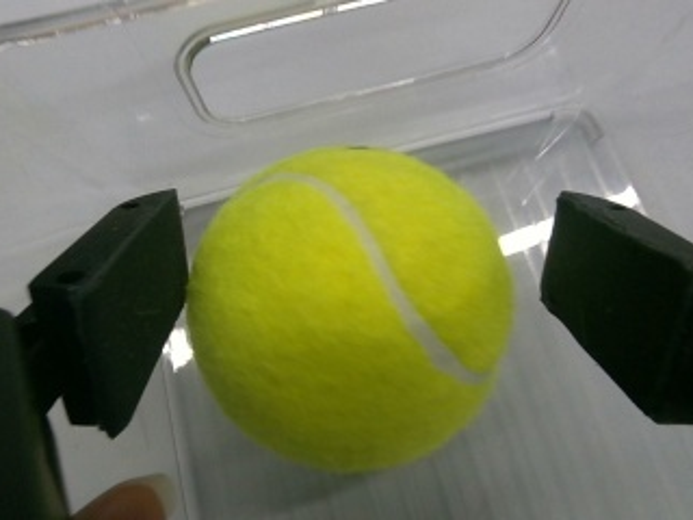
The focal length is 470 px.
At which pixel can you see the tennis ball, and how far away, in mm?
(349, 310), 79 mm

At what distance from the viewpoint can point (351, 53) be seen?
0.16 metres

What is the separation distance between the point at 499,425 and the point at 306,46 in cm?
13.6

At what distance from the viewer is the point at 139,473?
127mm

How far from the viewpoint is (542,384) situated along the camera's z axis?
0.13 m

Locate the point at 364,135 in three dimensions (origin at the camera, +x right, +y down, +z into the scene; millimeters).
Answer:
(6, -40, 152)

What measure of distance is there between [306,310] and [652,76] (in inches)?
5.95

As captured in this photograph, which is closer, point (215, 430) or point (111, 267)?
point (111, 267)

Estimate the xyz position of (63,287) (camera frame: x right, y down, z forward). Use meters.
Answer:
(-0.040, 0.004, 0.065)

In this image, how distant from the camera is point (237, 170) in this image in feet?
0.50

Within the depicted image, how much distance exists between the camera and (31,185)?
15.5 centimetres

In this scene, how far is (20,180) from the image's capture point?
0.511 ft

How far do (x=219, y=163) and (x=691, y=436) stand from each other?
0.16 m

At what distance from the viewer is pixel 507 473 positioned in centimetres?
12.3

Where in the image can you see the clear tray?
(74, 131)

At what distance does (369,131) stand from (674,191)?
96mm

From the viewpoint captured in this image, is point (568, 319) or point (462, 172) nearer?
point (568, 319)

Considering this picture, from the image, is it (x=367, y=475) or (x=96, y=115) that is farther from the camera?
(x=96, y=115)

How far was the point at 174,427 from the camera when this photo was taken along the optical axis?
0.422ft
